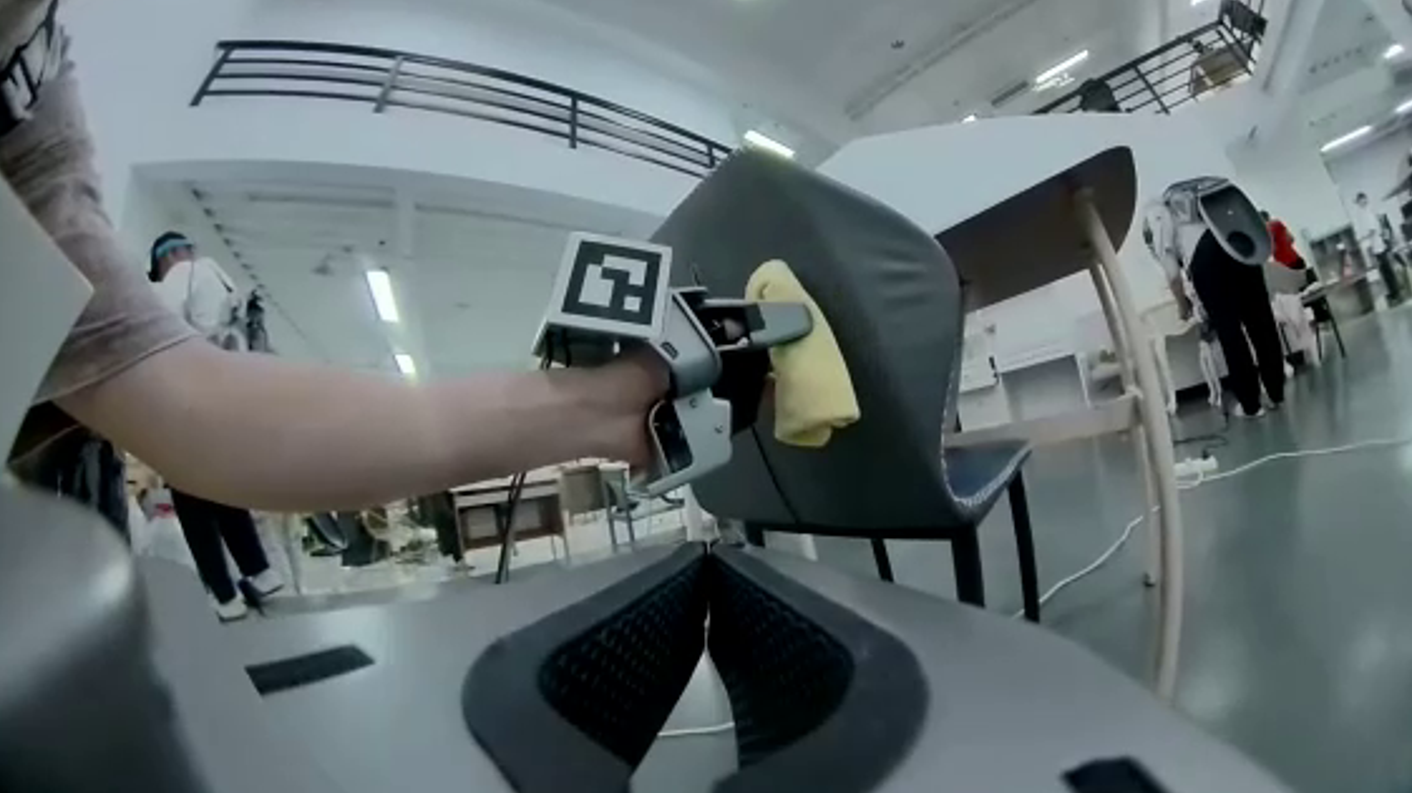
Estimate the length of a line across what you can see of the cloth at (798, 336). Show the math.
Real span ≈ 16.6 cm
Edge pixels: (784, 262), (821, 447)
Span in the image = sqrt((821 - 784)^2 + (447 - 262)^2) = 189 px
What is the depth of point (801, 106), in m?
5.40
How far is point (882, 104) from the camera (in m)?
6.01
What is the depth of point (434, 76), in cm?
221.8
